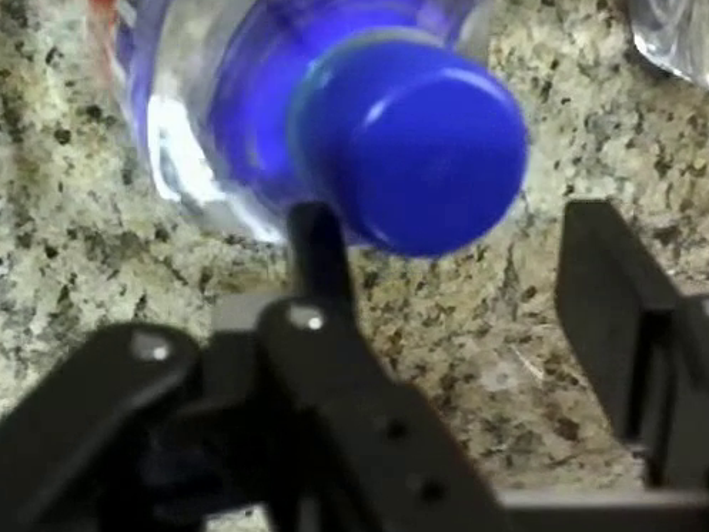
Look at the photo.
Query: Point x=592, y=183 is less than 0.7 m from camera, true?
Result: yes
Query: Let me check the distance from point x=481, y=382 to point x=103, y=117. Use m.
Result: approx. 0.153 m
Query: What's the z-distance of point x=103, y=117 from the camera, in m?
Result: approx. 0.312 m
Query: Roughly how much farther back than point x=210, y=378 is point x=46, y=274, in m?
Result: approx. 0.207 m
